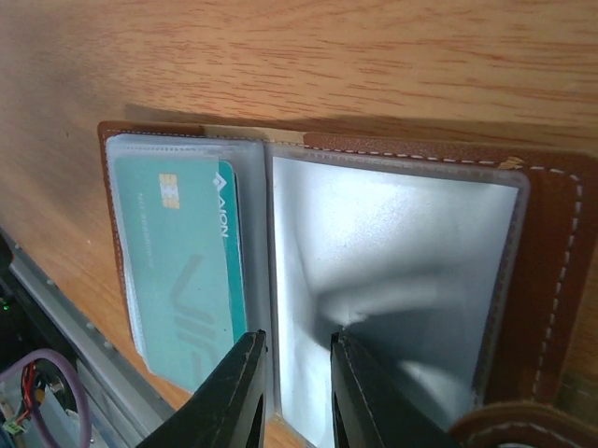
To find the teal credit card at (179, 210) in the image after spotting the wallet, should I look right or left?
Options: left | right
left
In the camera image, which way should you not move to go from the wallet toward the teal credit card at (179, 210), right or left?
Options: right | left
right
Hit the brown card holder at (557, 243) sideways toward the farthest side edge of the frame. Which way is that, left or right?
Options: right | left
left
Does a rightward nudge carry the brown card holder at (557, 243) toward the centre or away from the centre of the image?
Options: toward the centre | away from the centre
away from the centre
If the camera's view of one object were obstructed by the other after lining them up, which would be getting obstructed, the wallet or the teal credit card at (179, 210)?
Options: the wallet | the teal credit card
the teal credit card
